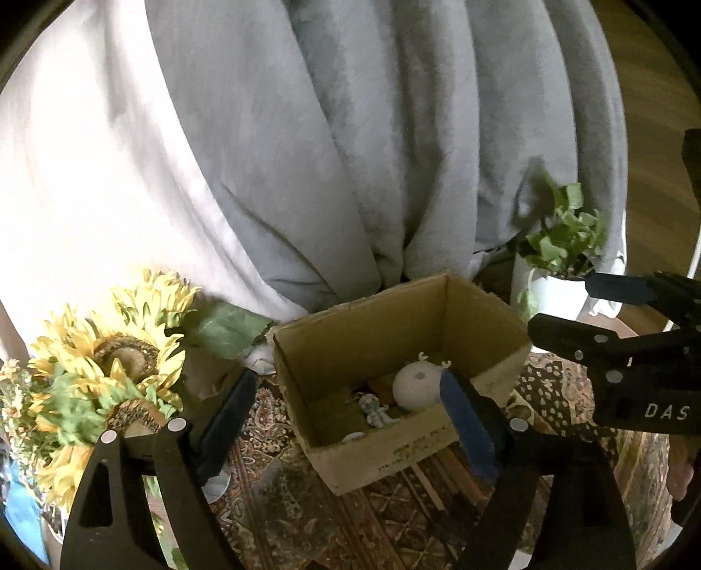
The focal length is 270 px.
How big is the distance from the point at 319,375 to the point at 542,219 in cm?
48.1

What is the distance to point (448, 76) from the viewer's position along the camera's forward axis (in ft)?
0.644

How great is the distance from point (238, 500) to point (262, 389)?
7.21 inches

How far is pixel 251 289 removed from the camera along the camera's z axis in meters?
0.330

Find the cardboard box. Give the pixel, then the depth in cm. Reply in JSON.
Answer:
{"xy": [381, 456], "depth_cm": 20.3}

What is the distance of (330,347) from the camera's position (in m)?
0.312

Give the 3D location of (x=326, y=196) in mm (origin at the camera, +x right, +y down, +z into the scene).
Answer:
(-21, -101, 254)

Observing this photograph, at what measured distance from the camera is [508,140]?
0.949 feet

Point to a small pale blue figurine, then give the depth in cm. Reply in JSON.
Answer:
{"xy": [373, 410], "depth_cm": 32.2}

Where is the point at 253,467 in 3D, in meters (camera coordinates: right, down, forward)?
(-0.122, 0.221, 0.284)

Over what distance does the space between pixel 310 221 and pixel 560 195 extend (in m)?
0.350

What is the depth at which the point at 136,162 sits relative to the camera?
17.0 cm

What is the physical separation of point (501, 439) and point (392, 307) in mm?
254

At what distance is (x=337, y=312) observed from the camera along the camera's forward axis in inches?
11.47

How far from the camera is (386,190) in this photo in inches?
11.67

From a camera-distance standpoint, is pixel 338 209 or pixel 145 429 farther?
pixel 338 209

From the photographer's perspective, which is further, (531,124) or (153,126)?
(531,124)

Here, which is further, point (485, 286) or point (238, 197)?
point (485, 286)

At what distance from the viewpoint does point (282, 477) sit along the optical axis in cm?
27.2
